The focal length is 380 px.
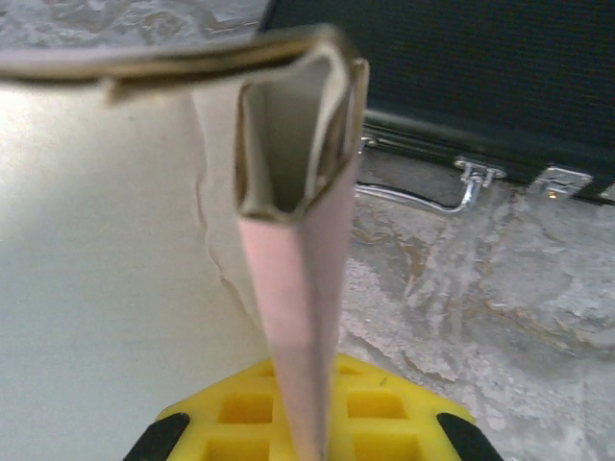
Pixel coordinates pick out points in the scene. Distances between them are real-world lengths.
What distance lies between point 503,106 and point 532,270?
0.393ft

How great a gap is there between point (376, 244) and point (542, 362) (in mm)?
140

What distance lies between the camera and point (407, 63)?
0.262m

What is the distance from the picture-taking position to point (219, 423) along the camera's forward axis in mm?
63

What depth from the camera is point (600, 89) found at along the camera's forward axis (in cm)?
23.5

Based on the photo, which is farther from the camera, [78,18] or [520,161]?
[78,18]

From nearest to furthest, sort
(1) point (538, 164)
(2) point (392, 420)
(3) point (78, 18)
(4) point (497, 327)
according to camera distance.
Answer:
(2) point (392, 420)
(1) point (538, 164)
(4) point (497, 327)
(3) point (78, 18)

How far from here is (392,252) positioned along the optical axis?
292 mm

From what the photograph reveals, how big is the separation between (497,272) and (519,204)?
0.187 feet

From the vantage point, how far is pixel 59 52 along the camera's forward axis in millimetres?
411

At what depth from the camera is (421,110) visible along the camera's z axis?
0.253 meters

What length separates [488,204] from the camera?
0.953ft

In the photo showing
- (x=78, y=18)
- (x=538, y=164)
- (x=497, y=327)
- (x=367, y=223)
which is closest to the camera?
(x=538, y=164)

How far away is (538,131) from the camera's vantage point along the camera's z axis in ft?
0.775

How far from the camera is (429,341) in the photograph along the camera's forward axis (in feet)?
0.887

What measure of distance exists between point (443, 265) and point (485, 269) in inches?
1.19

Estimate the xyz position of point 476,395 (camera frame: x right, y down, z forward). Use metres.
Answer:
(0.115, 0.113, 0.256)

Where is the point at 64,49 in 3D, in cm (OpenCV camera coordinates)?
(-27.0, -20.1, 41.1)

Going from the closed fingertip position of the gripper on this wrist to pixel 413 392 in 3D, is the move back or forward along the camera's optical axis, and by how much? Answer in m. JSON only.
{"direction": "back", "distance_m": 0.023}

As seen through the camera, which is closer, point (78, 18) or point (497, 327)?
point (497, 327)

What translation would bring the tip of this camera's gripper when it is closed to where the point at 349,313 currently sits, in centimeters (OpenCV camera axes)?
(3.0, 2.7, 19.2)

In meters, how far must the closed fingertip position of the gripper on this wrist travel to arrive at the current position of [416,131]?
0.209

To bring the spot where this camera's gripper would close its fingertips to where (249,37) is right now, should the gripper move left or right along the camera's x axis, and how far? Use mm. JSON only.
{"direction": "left", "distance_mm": 61}

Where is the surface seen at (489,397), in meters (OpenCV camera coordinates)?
(0.124, 0.114, 0.254)

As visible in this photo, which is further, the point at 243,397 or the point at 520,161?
the point at 520,161

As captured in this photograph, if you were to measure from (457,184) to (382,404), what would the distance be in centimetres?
25.8
